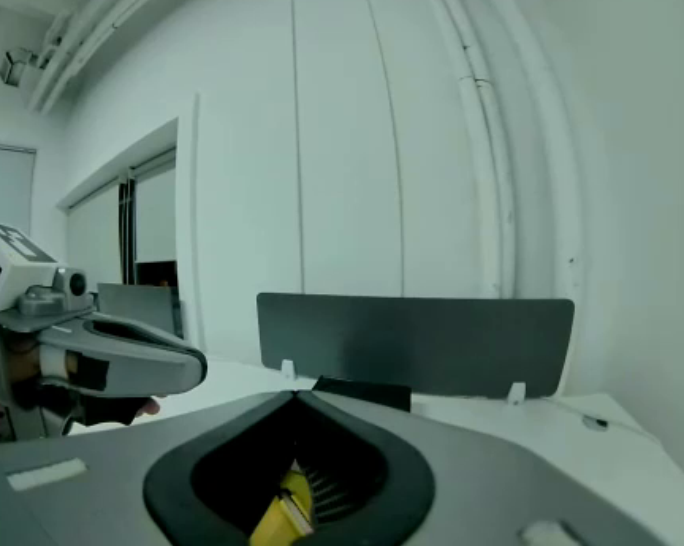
From this vantage point, how far off is the surface at (409, 356)? A rough figure will do. Spell it out.
fifty-seven centimetres
how far is the surface at (437, 201) from the surface at (445, 230) in real life
A rough figure will do. Spell it out.
eight centimetres
What's the depth to the surface at (445, 230)? A rough figure will do. Spell it out.
sixty-four centimetres
How far away does the surface at (201, 339) sit from the point where this was shot? A rough figure will do. Spell it out.
eighty-seven centimetres
Who's farther from the camera here, the surface at (89, 261) or the surface at (396, 217)?
the surface at (89, 261)
What's the camera depth reading for the surface at (437, 201)? A rough figure will do. Spell it out.
sixty-four centimetres
